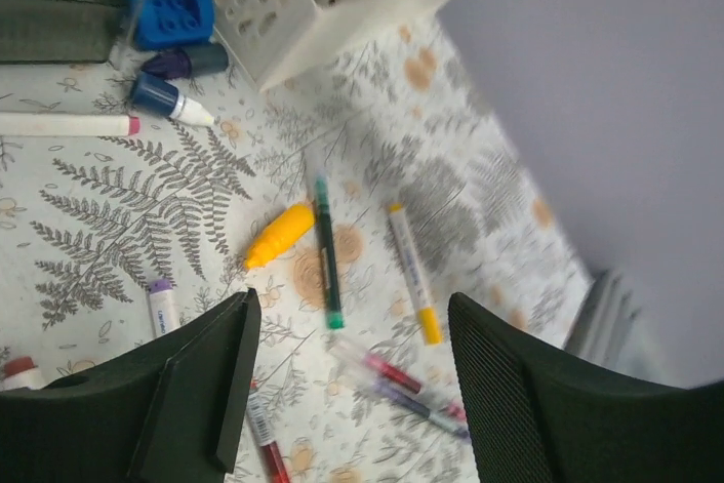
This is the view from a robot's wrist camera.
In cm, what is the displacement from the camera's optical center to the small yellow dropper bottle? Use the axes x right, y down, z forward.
(-4.5, -1.0, 29.8)
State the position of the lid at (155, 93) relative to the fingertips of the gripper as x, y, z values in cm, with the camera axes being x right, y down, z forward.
(-12.1, -10.8, 11.6)
